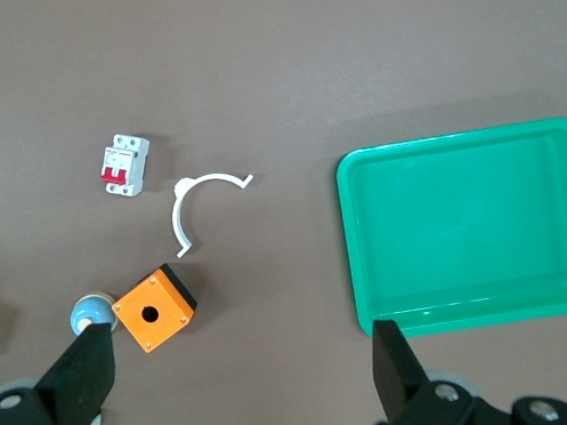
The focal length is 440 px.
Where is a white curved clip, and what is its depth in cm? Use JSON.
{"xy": [184, 184], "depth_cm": 61.0}
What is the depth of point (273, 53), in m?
0.610
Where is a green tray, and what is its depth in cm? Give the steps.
Pixel: (470, 226)
Endpoints: (456, 134), (486, 325)
Apparent span = √((486 - 456)² + (325 - 134)²) = 193 px
Actual span ≈ 26.5 cm
Depth = focal length × actual span / apparent span = 440 × 26.5 / 193 = 60.4 cm
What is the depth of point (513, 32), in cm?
60.0
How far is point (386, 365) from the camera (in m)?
0.130
